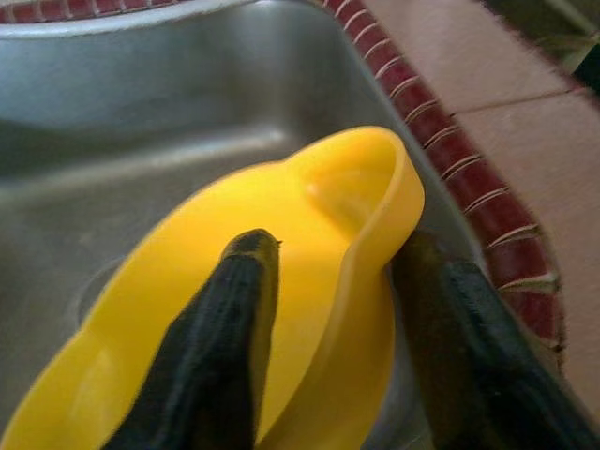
additional distance pixel (76,237) beyond pixel (155,45)	68 mm.
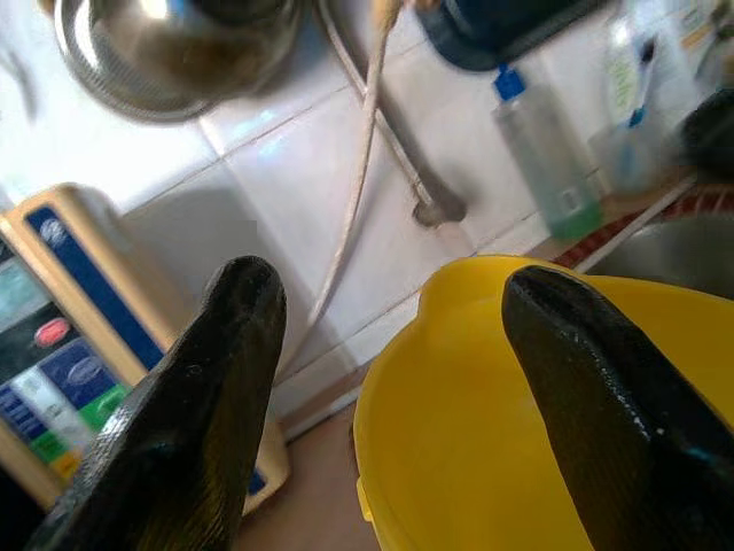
additional distance pixel (290,264) beyond pixel (41,442)	205 mm.
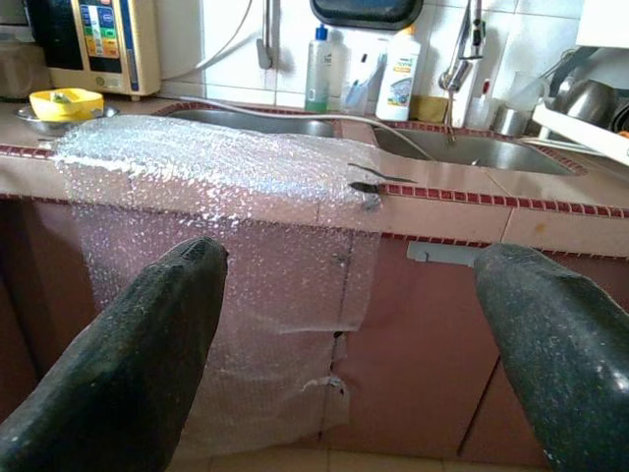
additional distance pixel (577,79) beyond pixel (86,137)	371 mm.
